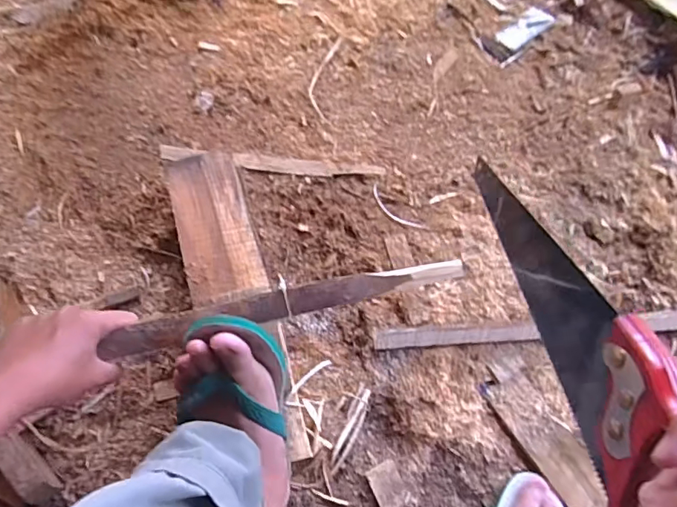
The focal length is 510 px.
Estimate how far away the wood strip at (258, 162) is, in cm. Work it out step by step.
Edge pixels: (160, 153), (384, 174)
True span ≈ 32.7 cm
Apparent span = √((384 - 160)² + (174 - 153)²) = 225 px
Distance = focal length · true span / apparent span = 510 · 32.7 / 225 = 74.1 cm
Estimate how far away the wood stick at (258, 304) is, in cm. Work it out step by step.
Edge pixels: (97, 345), (459, 260)
True span ≈ 37.4 cm
Apparent span = √((459 - 97)² + (345 - 260)²) = 372 px
Distance = focal length · true span / apparent span = 510 · 37.4 / 372 = 51.3 cm
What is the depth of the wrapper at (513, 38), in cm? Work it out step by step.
Edge pixels: (487, 53), (552, 15)
True span ≈ 12.2 cm
Apparent span = √((552 - 487)² + (53 - 15)²) = 75 px
Distance = focal length · true span / apparent span = 510 · 12.2 / 75 = 83.0 cm
